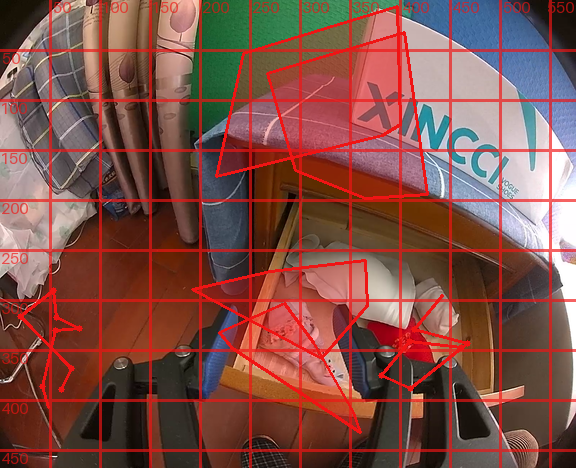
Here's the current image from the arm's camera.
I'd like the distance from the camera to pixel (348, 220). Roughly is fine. The depth is 0.37 m.
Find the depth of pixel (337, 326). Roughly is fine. That's 0.11 m.
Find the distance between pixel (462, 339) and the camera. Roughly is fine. 0.26 m from the camera.
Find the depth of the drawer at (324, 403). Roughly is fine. Maybe 0.12 m.
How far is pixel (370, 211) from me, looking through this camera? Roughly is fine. The depth is 0.22 m.
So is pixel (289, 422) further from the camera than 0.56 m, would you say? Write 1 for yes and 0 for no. 0
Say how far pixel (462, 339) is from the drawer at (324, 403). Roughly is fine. Roughly 0.32 m in a straight line.
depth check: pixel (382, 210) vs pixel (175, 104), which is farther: Looks like pixel (175, 104).
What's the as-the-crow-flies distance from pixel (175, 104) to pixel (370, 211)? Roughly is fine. 0.40 m
